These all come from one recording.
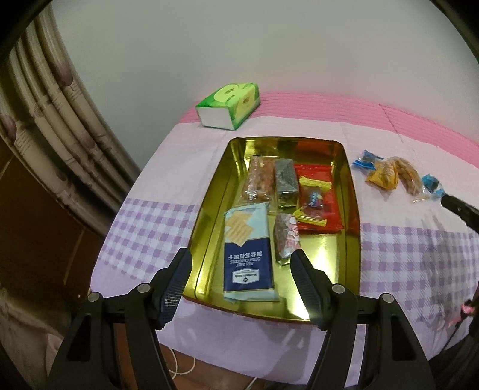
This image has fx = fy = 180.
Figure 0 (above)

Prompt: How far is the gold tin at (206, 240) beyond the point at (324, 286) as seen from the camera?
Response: Around 5.8 inches.

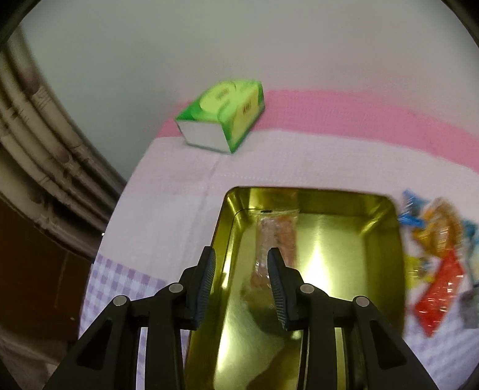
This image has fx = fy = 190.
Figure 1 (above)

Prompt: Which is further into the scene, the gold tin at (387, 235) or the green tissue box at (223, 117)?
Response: The green tissue box.

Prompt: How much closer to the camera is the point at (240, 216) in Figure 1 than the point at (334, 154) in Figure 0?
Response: 1.8 inches.

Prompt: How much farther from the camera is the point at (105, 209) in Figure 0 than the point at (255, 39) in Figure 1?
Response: 19.6 inches.

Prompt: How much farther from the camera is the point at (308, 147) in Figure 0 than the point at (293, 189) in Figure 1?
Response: 3.6 inches.

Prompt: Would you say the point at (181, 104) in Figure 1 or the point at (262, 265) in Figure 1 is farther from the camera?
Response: The point at (181, 104) in Figure 1.

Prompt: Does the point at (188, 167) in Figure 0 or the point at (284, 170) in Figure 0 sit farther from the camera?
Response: The point at (188, 167) in Figure 0.

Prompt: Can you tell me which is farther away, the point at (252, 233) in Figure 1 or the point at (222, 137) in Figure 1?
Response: The point at (222, 137) in Figure 1.

